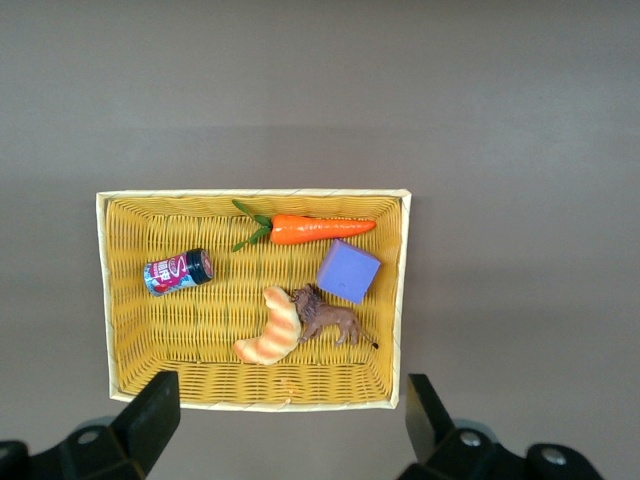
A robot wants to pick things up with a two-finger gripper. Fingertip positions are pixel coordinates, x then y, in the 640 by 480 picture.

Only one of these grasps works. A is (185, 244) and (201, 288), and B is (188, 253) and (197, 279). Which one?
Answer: A

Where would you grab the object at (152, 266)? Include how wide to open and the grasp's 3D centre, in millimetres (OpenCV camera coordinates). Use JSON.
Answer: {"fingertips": [[172, 247], [189, 292]], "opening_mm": 65, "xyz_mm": [-194, 40, 530]}

